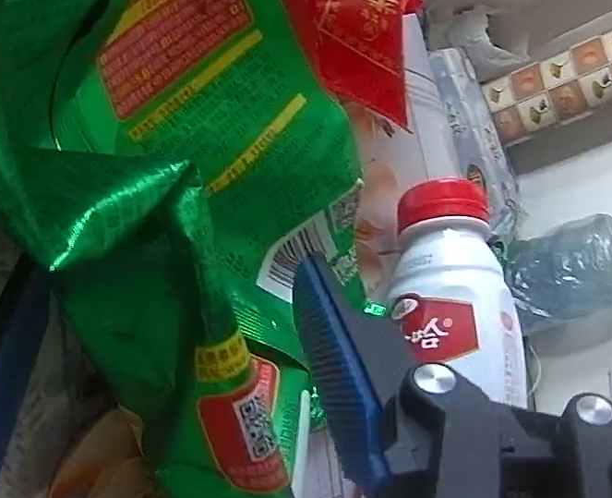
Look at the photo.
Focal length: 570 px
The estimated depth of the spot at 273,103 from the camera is 18 cm.
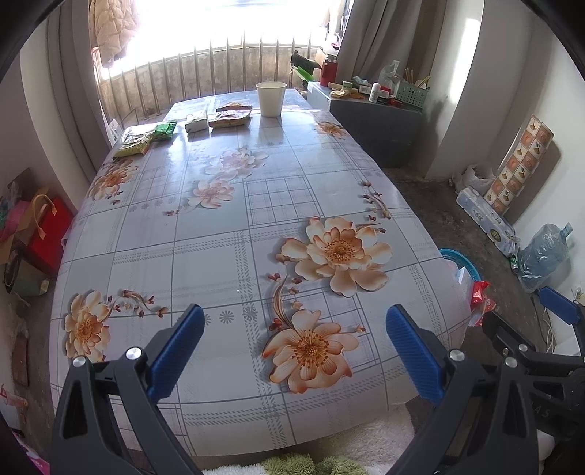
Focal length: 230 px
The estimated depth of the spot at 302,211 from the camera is 30 cm.
